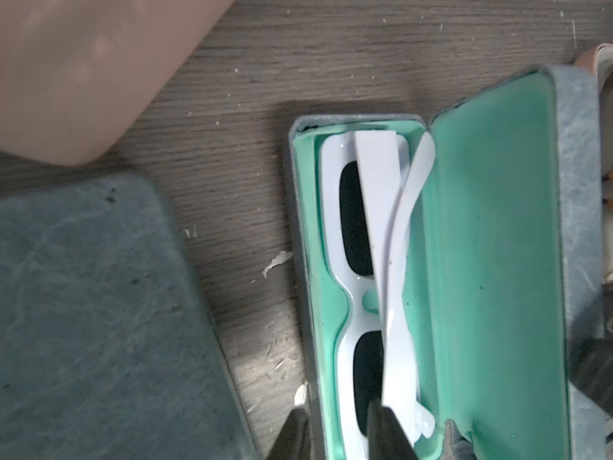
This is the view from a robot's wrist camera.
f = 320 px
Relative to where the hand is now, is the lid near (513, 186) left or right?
right

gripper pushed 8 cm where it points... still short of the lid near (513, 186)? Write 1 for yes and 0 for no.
0

